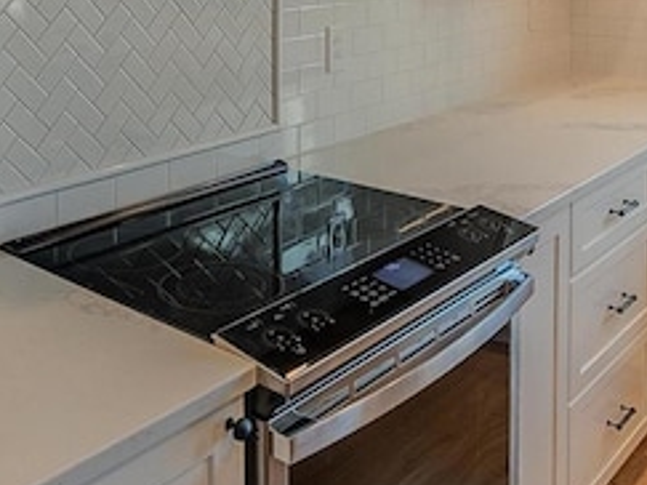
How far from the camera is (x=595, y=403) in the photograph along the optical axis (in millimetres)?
2364

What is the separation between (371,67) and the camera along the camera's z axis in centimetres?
254

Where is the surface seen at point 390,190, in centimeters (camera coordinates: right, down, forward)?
(14, -11, 209)

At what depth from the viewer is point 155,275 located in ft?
5.24

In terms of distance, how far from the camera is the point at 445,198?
203cm

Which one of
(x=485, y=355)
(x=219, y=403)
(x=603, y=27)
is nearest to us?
(x=219, y=403)

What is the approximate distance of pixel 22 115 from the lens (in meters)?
1.66

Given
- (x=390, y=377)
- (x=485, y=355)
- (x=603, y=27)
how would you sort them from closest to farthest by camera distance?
(x=390, y=377)
(x=485, y=355)
(x=603, y=27)

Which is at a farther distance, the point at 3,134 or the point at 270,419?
the point at 3,134

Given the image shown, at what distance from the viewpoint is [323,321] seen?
1.43m

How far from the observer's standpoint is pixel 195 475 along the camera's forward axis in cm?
125

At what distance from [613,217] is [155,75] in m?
1.13

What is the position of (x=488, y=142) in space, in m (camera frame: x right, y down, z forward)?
(0.41, -0.26, 2.51)

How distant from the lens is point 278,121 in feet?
7.39

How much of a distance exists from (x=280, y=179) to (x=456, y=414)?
2.28 ft

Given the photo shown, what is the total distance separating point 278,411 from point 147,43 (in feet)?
2.84

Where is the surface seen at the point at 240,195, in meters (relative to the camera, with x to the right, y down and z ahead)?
(-0.17, -0.10, 2.05)

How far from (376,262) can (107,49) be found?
0.64m

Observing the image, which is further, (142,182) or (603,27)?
(603,27)

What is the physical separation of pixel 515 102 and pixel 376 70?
64 cm

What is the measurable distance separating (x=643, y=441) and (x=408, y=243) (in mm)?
1463

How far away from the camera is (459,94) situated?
115 inches

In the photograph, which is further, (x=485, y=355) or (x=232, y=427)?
(x=485, y=355)
